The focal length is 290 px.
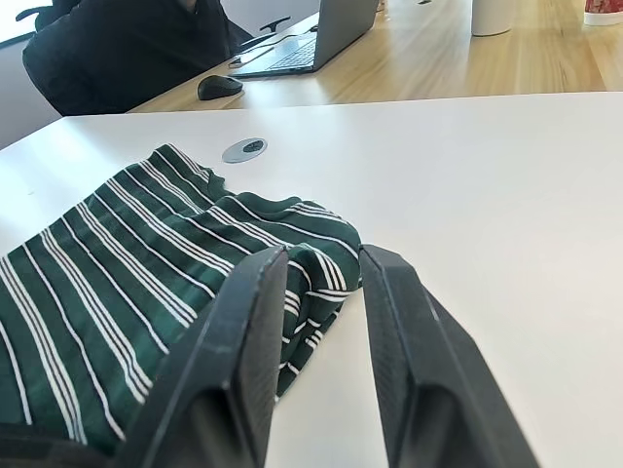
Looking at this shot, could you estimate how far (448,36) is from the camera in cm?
51.7

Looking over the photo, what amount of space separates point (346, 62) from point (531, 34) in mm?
290

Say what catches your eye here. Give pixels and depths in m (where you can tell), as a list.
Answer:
- mouse [219,89]: 0.596 m
- laptop [311,34]

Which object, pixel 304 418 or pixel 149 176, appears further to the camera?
pixel 149 176

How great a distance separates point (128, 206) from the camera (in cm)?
29.2

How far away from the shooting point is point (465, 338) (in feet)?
0.198

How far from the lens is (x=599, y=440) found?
113mm

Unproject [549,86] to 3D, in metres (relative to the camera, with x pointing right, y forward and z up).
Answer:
(0.253, 0.318, 0.174)

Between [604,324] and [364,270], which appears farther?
[604,324]

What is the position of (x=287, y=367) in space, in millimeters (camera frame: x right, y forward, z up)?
(-15, 152, -62)

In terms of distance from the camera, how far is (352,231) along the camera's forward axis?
0.195m

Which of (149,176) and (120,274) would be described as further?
(149,176)

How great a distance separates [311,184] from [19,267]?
27.4cm

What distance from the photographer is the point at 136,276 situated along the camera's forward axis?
0.727 feet

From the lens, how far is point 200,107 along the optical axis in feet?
1.874

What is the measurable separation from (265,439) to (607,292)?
18.4 cm

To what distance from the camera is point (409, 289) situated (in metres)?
0.069

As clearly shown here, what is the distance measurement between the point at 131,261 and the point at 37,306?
7.4 centimetres
